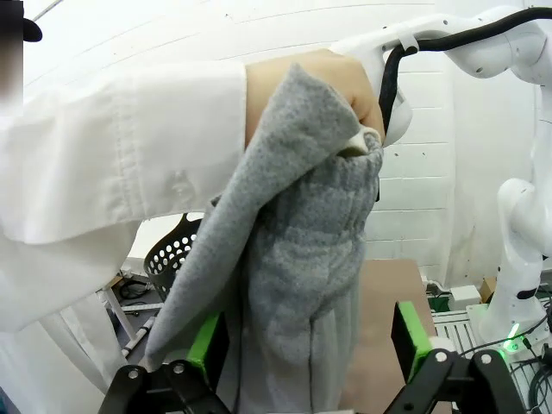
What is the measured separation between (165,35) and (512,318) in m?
2.049

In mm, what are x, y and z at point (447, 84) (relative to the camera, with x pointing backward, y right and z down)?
(-1301, 860, -633)

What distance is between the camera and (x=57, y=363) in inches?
15.96

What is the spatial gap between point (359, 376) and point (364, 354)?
0.054m

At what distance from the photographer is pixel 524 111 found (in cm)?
121.3

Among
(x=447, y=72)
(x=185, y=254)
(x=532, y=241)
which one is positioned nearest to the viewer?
(x=532, y=241)

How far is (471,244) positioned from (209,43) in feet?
6.125

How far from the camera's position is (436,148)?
1.448 m

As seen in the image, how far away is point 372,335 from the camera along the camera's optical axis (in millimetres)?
556

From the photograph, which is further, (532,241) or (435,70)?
(435,70)

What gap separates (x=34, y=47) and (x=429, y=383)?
2.882m

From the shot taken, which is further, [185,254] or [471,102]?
[471,102]

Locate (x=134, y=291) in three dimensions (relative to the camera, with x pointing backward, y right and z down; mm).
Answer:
(-2310, -1140, 660)

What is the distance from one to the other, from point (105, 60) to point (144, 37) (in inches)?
13.14

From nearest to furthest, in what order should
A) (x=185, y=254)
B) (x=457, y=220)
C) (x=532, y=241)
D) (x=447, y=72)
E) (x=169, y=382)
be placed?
(x=169, y=382) → (x=532, y=241) → (x=185, y=254) → (x=447, y=72) → (x=457, y=220)

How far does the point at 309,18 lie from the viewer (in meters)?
1.424

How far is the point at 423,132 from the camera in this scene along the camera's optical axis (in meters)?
1.445

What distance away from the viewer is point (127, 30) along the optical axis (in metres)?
1.578

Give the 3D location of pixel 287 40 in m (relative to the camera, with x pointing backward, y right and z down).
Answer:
(-1.494, 0.068, -0.906)

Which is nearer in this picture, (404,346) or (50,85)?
(404,346)

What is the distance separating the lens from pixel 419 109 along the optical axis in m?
1.408

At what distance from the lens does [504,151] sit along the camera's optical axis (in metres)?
1.311

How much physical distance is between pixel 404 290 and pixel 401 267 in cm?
9.8
